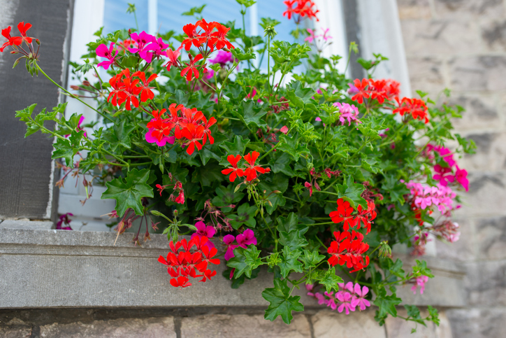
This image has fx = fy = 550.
Q: Which is closer: the spot at pixel x=181, y=3, the pink flower cluster at x=342, y=297?
A: the pink flower cluster at x=342, y=297
Q: Looking at this photo, what's the depth of the red flower at x=349, y=250?
A: roughly 846 mm
Q: Say whether the red flower cluster at x=182, y=127 is located less than 1000 mm from the camera that shot this. (yes/no)
A: yes
Q: If I drew a straight line from the red flower at x=349, y=250 to the red flower cluster at x=182, y=127, how long would it be?
A: roughly 315 mm
